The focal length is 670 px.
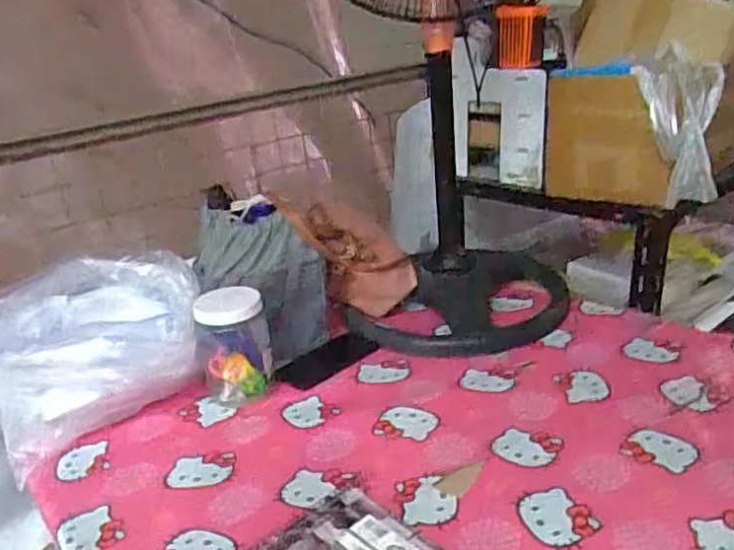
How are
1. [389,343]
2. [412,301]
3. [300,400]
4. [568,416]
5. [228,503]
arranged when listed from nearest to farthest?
[228,503] < [568,416] < [300,400] < [389,343] < [412,301]

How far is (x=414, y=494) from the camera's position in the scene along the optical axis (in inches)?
29.58

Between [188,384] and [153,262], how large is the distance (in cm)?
18.7

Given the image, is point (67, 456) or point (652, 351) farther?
point (652, 351)

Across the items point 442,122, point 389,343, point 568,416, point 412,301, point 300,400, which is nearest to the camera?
point 568,416

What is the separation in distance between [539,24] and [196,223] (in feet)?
2.569

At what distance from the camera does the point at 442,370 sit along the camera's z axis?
995mm

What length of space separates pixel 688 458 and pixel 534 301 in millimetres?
462

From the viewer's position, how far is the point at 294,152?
124.3 centimetres

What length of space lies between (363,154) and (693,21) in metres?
0.625

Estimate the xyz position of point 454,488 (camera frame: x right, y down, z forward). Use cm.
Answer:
(9.9, 24.4, 75.6)

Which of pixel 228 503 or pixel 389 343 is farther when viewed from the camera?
pixel 389 343

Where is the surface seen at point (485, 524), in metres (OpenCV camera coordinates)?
(0.124, 0.262, 0.694)

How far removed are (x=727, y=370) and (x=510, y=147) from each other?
0.569m

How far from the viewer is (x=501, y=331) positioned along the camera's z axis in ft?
3.499

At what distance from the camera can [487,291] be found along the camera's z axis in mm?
1217

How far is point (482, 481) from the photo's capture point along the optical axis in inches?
30.05

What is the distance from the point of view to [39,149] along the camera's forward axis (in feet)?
3.055

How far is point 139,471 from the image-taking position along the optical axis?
0.842 meters

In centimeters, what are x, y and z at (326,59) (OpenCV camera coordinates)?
(-9.2, -48.4, 151.6)

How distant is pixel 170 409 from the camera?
94.9 cm

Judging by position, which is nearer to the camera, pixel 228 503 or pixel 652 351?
pixel 228 503

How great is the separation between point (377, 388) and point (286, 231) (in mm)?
280
